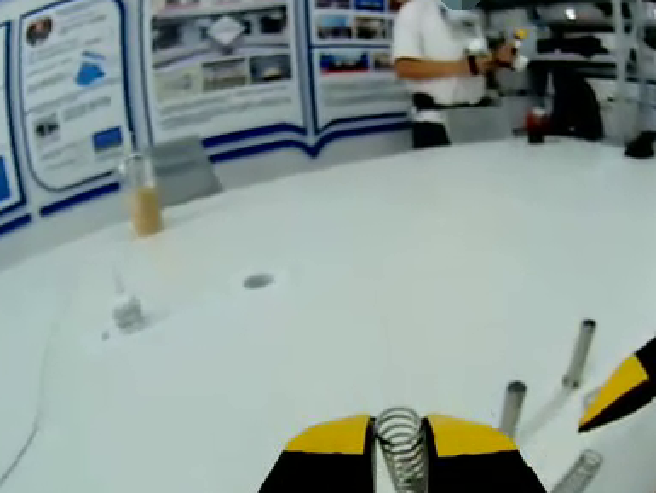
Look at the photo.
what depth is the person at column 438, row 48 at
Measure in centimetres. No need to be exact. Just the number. 134
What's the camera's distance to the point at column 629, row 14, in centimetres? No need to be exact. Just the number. 167
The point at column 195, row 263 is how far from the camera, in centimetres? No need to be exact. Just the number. 54
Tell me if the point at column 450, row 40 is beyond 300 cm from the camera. Nope
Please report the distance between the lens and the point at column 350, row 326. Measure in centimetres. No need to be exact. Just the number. 34
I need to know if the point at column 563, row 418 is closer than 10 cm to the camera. Nope
